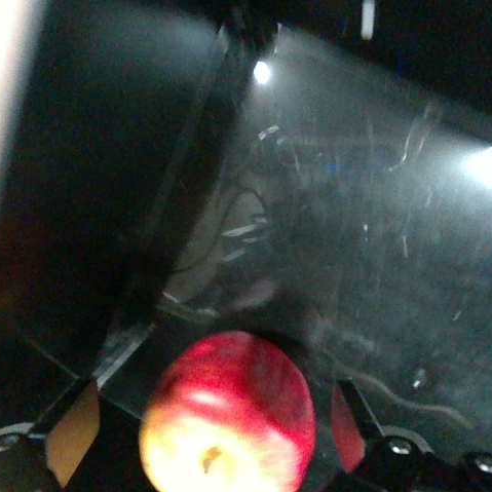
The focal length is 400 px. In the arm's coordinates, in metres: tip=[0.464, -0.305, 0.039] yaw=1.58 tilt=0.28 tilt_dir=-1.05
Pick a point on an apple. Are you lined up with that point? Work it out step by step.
Apple: pixel (228, 415)
Going straight down, the gripper lands at: (215, 401)
Offset right in the image ≈ 0.012 m
Offset up in the image ≈ 0.008 m (measured parallel to the ground, though from here the point appears below the landing spot)
Image right, in the arm's axes = (cos(yaw), sin(yaw)) = (cos(1.58), sin(1.58)) = (-0.009, 1.000)
Image up, in the arm's axes = (-sin(yaw), cos(yaw)) = (-1.000, -0.009)
Move = offset right × image right + offset up × image up = 0.012 × (-0.009, 1.000) + 0.008 × (-1.000, -0.009) = (-0.008, 0.012) m
Target = tip + move = (0.464, -0.305) + (-0.008, 0.012) = (0.456, -0.293) m
Distance to move = √((-0.008)² + 0.012²) = 0.014 m
Lined up (within 0.02 m)? 0.014 < 0.02, so yes
